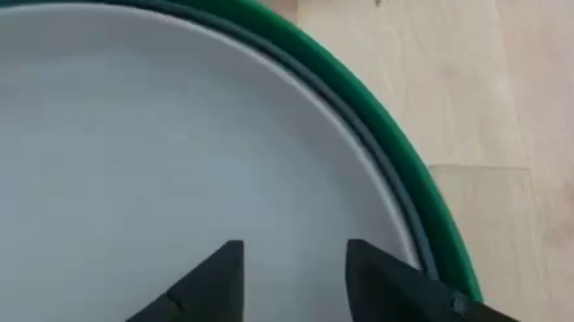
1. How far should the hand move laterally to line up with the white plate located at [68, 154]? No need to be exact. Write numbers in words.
seventy millimetres left
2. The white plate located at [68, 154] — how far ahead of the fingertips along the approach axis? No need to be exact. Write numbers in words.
thirty-four millimetres
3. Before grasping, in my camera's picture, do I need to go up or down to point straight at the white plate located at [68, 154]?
up
